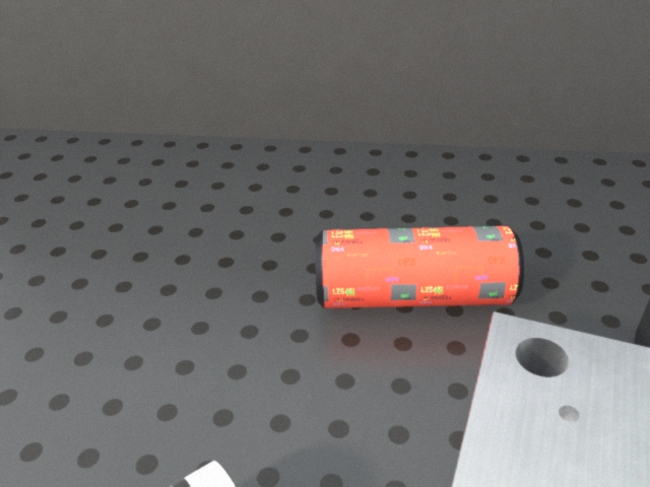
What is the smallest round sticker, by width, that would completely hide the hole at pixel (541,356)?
2.6 cm
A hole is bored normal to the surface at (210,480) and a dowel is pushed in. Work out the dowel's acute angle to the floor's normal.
20°
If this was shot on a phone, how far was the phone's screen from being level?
51°
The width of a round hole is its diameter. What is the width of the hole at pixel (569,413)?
0.9 cm
